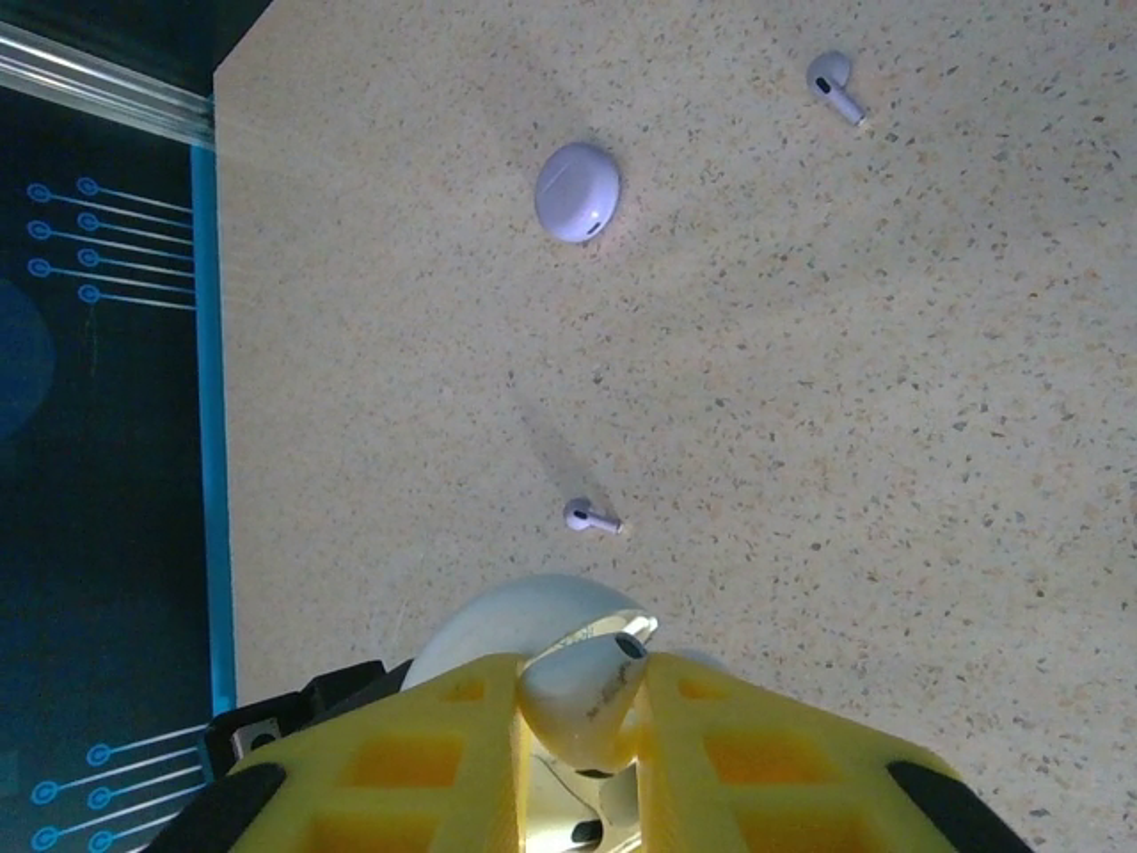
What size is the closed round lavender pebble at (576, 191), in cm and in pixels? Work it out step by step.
Actual span ≈ 4.8 cm
Opposite edges: (554, 237), (599, 148)
Span in the image = √((599 - 554)² + (237 - 148)²) = 100 px
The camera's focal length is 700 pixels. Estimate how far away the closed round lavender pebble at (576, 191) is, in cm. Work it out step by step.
Depth = focal length · actual span / span in the image = 700 · 4.8 / 100 = 33.6 cm
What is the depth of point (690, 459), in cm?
32.1
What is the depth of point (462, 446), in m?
0.43
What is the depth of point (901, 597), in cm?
25.8
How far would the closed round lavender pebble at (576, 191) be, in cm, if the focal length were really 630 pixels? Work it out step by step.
Depth = focal length · actual span / span in the image = 630 · 4.8 / 100 = 30.2 cm
